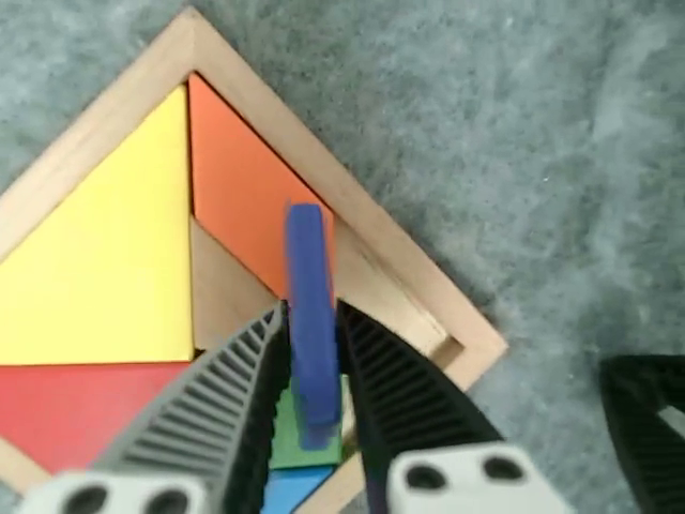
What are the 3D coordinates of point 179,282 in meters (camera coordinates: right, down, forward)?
(-0.040, 0.006, 0.121)

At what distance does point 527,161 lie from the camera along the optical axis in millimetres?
139

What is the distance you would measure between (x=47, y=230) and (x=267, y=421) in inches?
2.75

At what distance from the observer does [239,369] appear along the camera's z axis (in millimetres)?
101

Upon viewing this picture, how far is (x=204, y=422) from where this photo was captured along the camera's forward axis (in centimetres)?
8.6

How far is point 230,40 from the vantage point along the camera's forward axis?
4.89 inches

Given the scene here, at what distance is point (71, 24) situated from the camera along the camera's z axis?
11.9cm

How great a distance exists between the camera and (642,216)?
0.145 metres

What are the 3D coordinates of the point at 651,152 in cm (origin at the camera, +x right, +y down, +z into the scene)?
(9.1, -3.1, 14.2)

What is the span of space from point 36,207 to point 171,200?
3.1cm

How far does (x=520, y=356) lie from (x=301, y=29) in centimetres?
11.3

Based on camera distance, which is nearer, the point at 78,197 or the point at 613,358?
the point at 78,197

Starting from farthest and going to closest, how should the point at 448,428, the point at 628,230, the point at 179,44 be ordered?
the point at 628,230 → the point at 179,44 → the point at 448,428

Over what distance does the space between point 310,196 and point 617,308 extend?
10.1cm

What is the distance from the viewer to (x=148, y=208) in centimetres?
11.8

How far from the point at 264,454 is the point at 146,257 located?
0.056 meters

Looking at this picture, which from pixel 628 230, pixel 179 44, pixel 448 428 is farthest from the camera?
pixel 628 230

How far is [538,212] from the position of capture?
142 mm

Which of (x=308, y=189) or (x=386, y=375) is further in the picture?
(x=308, y=189)

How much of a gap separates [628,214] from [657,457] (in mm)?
68

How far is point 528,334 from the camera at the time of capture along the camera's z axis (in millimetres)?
148

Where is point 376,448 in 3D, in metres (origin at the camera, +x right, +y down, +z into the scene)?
(0.006, 0.033, 0.083)
